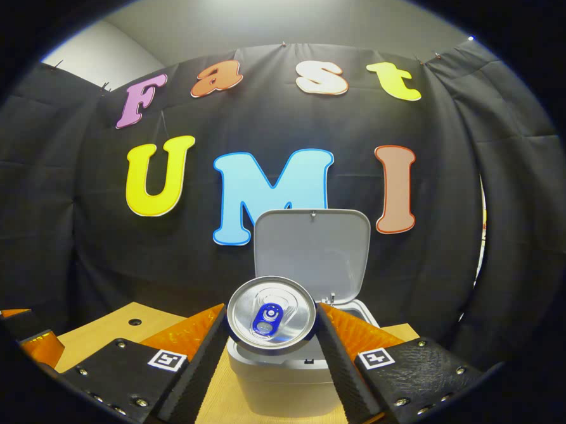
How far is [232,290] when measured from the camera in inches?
21.68

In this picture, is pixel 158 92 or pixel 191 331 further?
pixel 158 92

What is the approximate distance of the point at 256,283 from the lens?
0.448ft

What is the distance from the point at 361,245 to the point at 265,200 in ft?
0.947

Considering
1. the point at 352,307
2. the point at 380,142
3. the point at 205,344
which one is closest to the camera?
the point at 205,344

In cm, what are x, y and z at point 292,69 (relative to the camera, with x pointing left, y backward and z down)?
(-4.3, -54.1, -57.1)

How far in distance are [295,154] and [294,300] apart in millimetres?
458

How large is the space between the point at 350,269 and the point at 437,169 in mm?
523

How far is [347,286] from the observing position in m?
0.319

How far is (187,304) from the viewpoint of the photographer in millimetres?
569

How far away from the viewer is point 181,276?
560 millimetres

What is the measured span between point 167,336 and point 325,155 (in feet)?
1.734

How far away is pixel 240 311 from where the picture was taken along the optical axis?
0.396ft

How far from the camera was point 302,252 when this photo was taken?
31.4cm

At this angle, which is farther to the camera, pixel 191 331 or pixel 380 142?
pixel 380 142

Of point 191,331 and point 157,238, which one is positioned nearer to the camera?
point 191,331

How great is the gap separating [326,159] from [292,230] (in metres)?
0.295

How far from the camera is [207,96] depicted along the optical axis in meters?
0.553

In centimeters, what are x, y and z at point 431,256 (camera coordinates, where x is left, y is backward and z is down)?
(-50.2, -52.3, 16.0)

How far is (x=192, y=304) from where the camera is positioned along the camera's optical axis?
567mm

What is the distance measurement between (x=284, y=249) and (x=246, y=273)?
283mm

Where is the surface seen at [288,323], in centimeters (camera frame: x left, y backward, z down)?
(-0.5, -11.6, 8.5)

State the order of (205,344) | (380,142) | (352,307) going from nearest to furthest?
(205,344)
(352,307)
(380,142)
